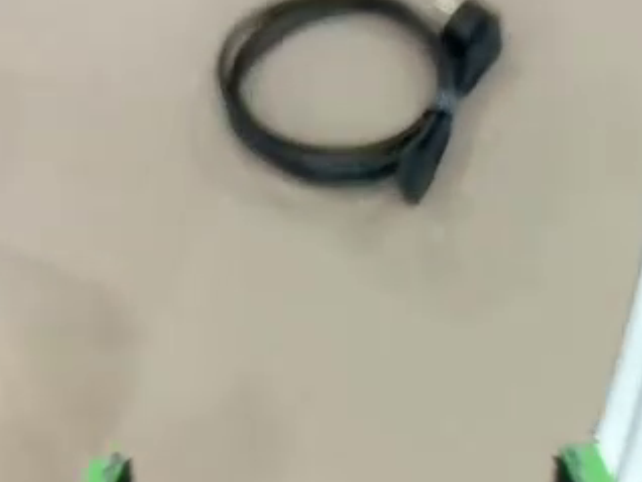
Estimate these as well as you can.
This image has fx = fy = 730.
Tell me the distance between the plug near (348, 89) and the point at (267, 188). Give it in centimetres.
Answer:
8.6
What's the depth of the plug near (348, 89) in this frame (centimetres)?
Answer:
47.3
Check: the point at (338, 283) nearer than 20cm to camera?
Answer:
No.
